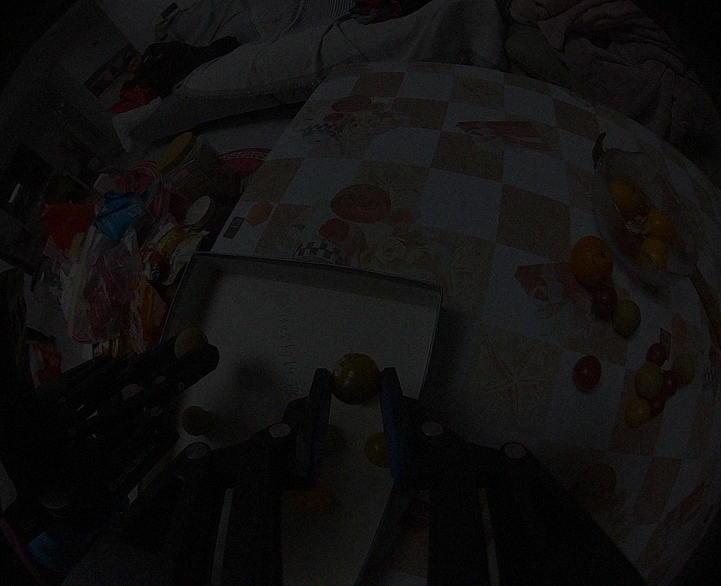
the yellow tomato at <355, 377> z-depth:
11.2 centimeters.
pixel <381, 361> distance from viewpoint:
17.9 centimeters.
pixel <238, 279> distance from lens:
23.1 centimeters.
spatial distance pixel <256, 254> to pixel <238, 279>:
2.8 centimeters.
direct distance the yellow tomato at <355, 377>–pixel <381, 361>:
7.0 centimeters.
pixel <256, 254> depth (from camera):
23.7 centimeters.
